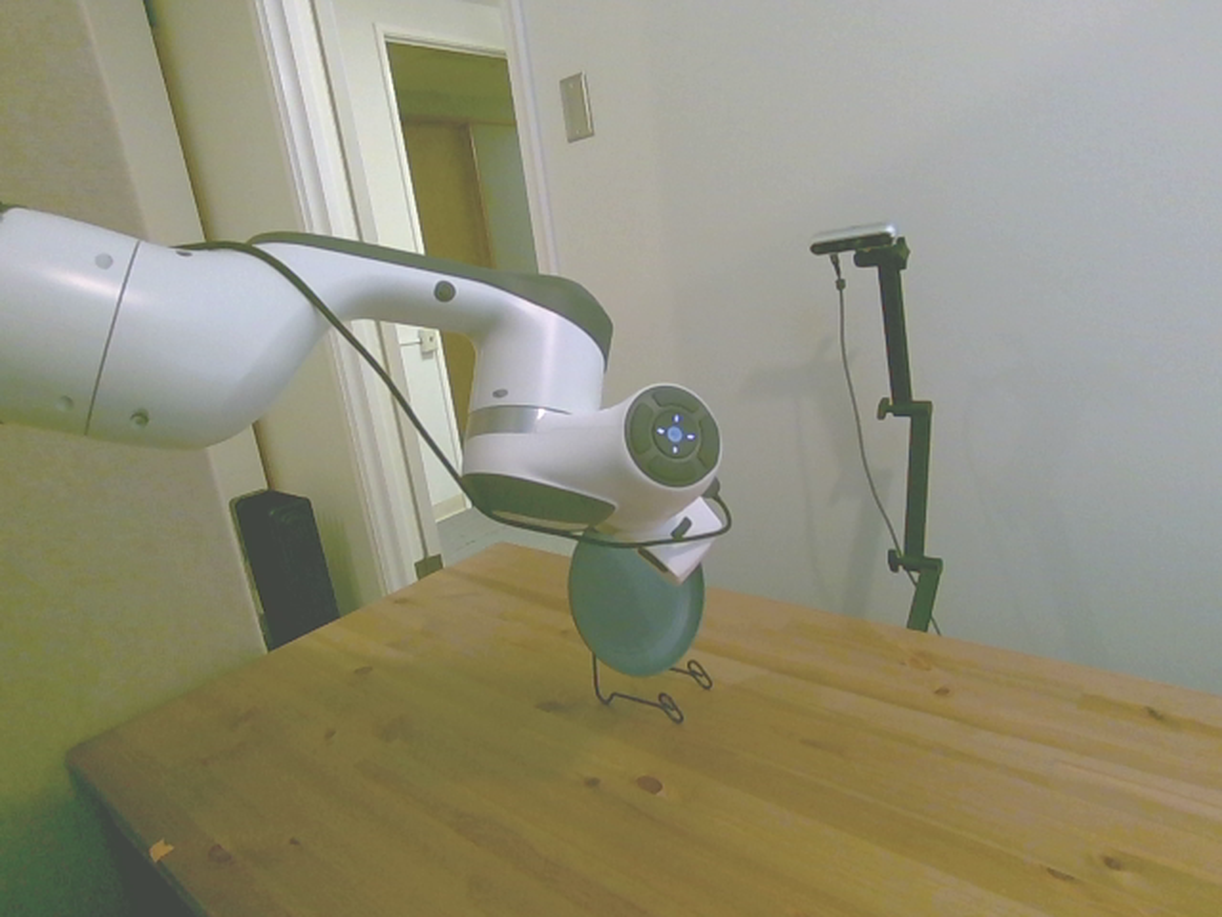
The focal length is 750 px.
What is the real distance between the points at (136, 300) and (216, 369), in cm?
4.7
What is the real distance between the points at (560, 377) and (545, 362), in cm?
1.5
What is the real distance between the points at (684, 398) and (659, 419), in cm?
2.5
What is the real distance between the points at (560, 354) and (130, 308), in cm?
25.0
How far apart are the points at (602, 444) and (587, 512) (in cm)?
5.7
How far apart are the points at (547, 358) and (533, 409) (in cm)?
3.9
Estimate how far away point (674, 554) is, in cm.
62.0
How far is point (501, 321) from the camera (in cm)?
52.1
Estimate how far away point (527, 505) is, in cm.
50.2
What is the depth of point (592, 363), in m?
0.536
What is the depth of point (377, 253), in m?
0.471
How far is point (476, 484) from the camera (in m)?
0.507
